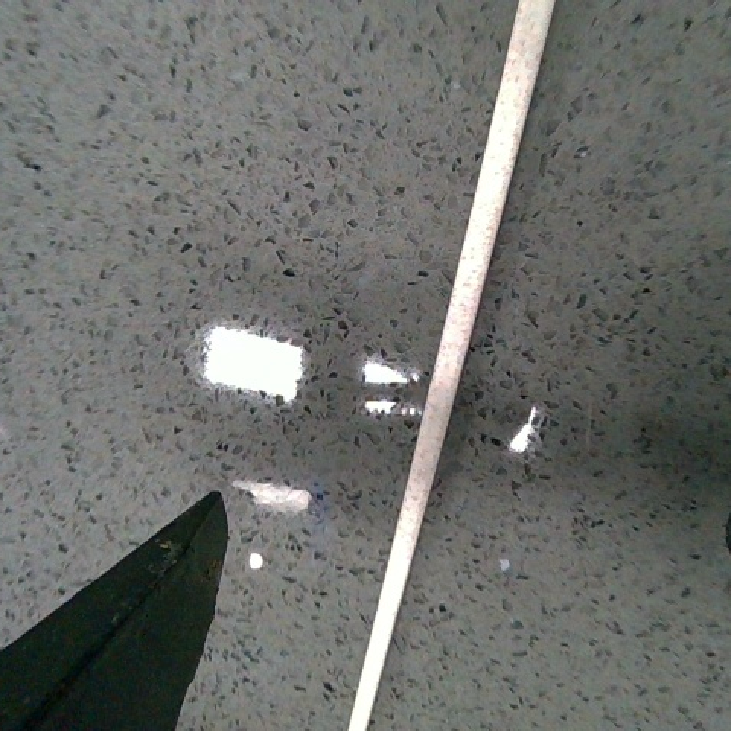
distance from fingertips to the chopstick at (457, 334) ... 50 mm.
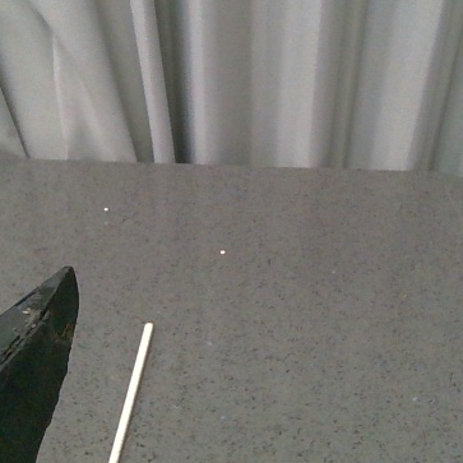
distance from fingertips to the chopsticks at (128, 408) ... 338 mm.
